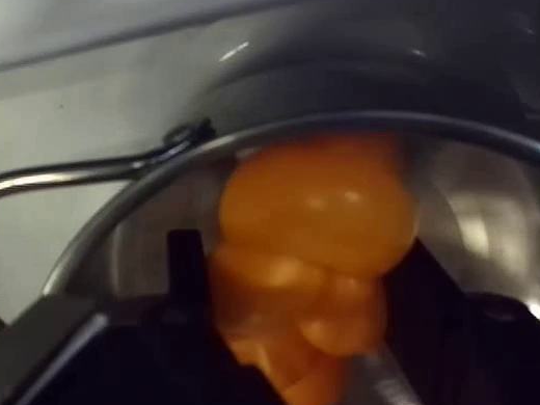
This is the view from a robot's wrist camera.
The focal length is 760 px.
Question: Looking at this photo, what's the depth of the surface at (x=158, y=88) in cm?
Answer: 19.9 cm

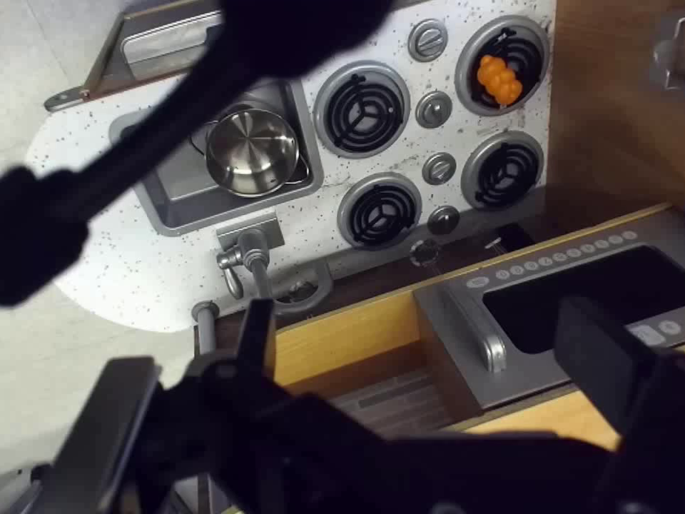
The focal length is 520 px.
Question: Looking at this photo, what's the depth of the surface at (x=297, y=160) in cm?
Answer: 70.4 cm

